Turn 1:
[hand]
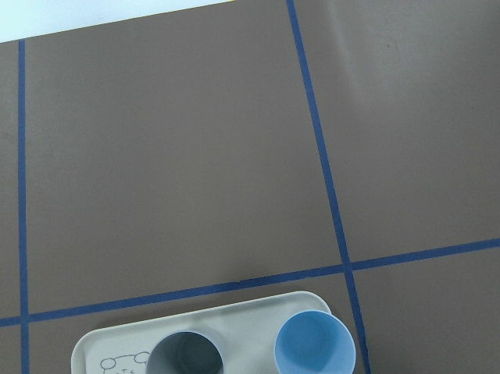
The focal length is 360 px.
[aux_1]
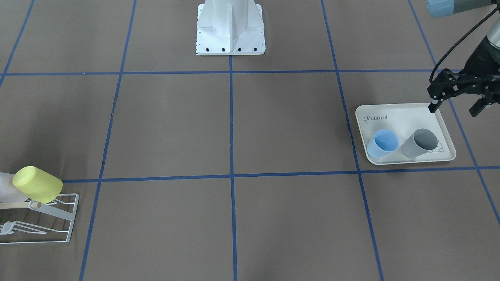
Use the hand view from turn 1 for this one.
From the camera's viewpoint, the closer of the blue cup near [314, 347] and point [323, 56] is the blue cup near [314, 347].
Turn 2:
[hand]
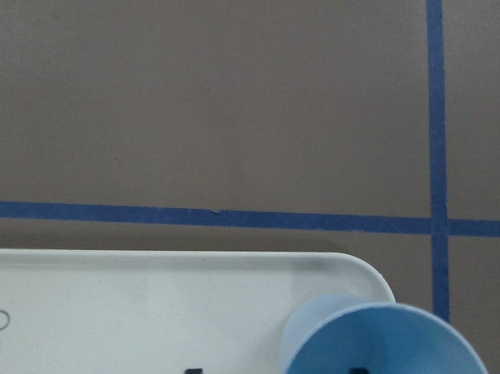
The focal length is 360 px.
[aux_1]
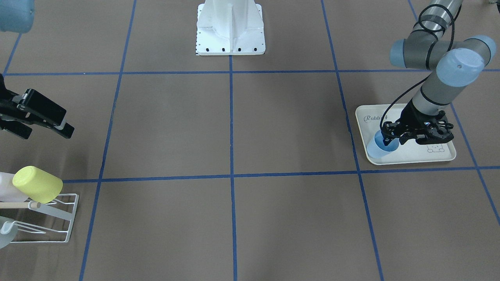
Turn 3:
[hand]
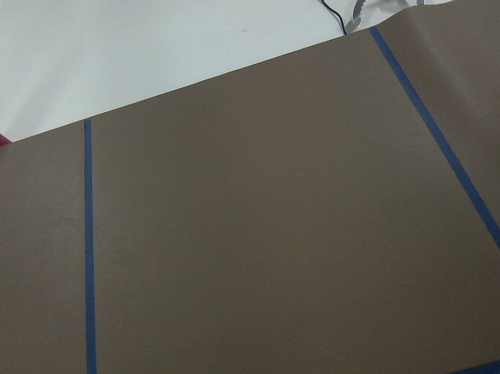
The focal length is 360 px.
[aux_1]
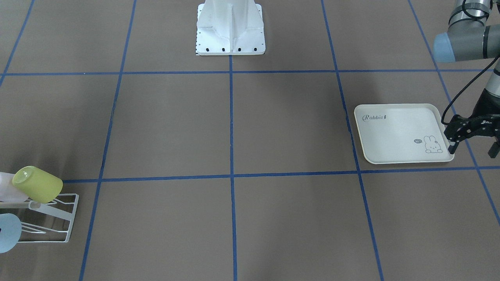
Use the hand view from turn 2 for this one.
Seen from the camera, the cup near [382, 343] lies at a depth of one hundred ninety-two millimetres.
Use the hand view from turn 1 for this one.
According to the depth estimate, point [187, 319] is four hundred thirty-two millimetres from the camera.
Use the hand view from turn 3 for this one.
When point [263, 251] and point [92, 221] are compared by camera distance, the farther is point [92, 221].
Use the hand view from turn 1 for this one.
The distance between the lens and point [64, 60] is five hundred twenty-six millimetres.
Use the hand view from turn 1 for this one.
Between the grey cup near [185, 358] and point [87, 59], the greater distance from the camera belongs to point [87, 59].
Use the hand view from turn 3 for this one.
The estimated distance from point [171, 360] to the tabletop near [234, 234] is one hundred thirty-five millimetres.
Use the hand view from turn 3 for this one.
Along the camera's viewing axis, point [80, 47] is seven hundred forty-five millimetres out.
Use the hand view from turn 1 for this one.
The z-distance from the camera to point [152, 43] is five hundred twenty-four millimetres.
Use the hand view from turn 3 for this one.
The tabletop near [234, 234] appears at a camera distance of three hundred eighty-three millimetres.
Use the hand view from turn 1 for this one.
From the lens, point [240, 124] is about four hundred eighty-eight millimetres away.
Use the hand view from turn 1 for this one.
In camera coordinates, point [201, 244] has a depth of four hundred fifty-six millimetres.
